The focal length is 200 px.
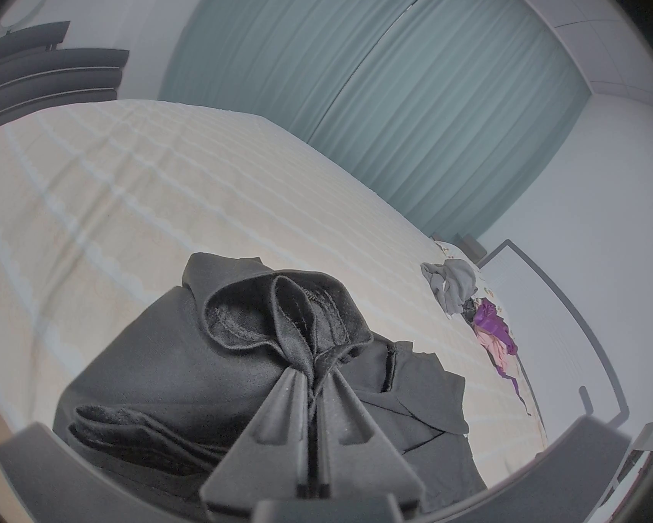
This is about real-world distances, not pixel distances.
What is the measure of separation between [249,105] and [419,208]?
5.369ft

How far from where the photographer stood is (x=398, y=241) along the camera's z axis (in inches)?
27.02

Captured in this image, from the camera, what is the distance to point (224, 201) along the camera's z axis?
264 mm

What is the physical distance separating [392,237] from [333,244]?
15.24 inches

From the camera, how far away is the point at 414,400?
201 mm

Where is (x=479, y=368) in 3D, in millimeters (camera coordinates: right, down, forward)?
(415, 280, 417)

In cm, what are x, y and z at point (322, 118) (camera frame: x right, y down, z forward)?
(-1.5, -107.3, 130.4)

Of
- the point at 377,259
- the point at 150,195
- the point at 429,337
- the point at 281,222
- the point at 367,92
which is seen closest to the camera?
the point at 150,195

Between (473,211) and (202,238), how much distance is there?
78.58 inches

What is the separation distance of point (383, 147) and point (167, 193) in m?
1.54

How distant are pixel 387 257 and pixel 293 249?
29.7cm

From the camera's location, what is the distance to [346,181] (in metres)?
0.93

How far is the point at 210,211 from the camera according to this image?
0.23m

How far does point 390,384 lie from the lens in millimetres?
196

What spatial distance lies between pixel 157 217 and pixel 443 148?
1.76m

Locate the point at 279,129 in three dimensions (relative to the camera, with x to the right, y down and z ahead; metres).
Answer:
(-0.268, -0.774, 1.020)

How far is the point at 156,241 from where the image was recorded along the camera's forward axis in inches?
6.16

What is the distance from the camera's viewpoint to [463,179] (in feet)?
4.55

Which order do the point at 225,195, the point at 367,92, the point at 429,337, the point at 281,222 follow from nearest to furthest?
1. the point at 225,195
2. the point at 281,222
3. the point at 429,337
4. the point at 367,92

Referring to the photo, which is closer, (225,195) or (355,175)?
(225,195)

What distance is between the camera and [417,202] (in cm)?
155.2

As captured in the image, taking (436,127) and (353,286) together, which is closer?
(353,286)
